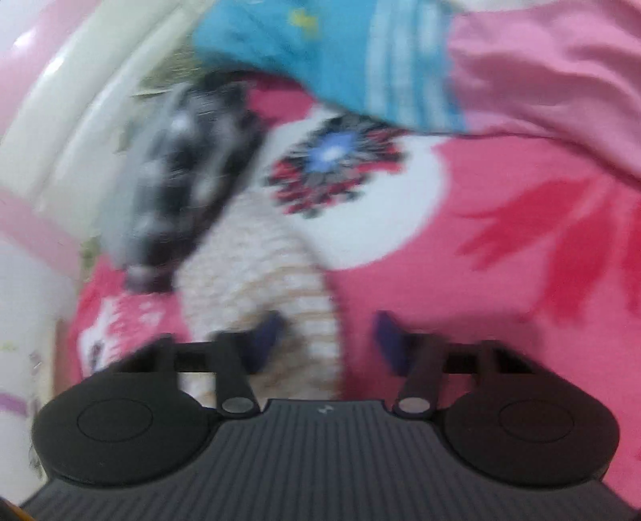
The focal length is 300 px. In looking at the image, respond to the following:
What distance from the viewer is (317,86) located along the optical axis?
0.23 meters

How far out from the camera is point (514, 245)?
12.5 cm

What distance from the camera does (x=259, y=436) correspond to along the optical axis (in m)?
0.05

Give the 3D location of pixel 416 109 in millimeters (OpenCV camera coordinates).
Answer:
(55, -88, 162)

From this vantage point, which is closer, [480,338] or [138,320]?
[480,338]

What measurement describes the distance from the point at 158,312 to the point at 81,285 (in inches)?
14.98

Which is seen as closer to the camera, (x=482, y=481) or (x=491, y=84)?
(x=482, y=481)

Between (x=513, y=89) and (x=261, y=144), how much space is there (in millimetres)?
249

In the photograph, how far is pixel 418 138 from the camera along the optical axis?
18.0 centimetres

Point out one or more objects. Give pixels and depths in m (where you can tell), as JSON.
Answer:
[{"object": "blanket", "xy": [481, 261], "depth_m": 0.133}, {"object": "blue quilt", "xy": [341, 60], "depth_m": 0.192}, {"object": "knitted garment", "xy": [261, 281]}]

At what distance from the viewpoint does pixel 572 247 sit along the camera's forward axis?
0.347 ft

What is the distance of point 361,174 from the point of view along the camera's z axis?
20.1 centimetres

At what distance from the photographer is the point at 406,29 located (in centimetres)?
13.9

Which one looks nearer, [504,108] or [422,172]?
[504,108]

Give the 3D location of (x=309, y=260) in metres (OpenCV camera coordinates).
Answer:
(-0.011, 0.004, 0.185)

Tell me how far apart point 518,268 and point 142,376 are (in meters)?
0.15

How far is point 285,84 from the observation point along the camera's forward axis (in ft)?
1.04

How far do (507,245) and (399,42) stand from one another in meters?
0.13
